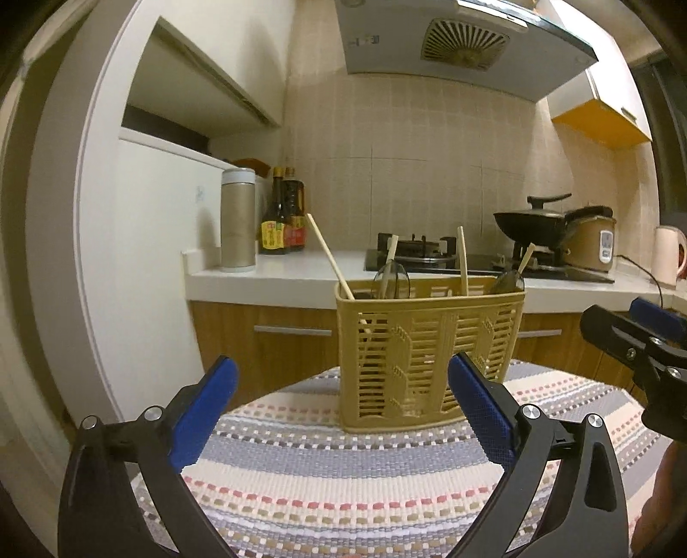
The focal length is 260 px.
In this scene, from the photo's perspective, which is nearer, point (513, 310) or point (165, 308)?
point (513, 310)

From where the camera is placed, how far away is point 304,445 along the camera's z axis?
8.82 inches

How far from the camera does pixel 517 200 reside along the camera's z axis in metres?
0.895

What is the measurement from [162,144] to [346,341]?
0.448 m

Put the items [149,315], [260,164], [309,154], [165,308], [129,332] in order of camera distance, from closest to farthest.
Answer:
[129,332], [149,315], [165,308], [260,164], [309,154]

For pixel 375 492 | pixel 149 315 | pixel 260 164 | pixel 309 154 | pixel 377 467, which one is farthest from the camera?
pixel 309 154

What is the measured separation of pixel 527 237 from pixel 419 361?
26.79 inches

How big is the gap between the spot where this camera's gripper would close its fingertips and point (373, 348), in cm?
9.3

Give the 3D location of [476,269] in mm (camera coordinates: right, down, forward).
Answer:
(286, -35, 523)

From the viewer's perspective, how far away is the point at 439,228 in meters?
0.956

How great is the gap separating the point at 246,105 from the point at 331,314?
29.26 inches

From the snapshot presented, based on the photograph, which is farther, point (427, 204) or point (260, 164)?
point (427, 204)

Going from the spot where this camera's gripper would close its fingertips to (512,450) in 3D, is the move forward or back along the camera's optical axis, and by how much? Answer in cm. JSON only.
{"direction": "back", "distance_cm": 7.7}

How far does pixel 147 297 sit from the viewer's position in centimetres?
34.9

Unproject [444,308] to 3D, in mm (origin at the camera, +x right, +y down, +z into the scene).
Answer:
(82, 19, 206)

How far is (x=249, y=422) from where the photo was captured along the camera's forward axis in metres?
0.250

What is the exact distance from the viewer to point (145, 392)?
1.053 feet

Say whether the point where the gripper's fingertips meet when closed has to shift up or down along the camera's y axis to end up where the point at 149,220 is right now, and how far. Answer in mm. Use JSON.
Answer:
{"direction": "up", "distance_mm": 142}

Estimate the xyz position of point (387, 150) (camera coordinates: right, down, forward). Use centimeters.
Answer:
(16.4, -52.0, 91.4)

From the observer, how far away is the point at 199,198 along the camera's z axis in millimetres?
481

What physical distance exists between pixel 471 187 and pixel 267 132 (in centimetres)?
84.8

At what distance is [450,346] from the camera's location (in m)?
0.216

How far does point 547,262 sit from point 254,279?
31.15 inches

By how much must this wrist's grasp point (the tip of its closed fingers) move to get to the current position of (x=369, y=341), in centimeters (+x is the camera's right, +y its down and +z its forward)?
(2.1, 1.2, 8.6)

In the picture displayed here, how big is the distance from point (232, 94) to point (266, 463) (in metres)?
0.868

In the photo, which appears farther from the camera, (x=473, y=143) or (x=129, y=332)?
(x=473, y=143)

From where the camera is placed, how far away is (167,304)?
40.1cm
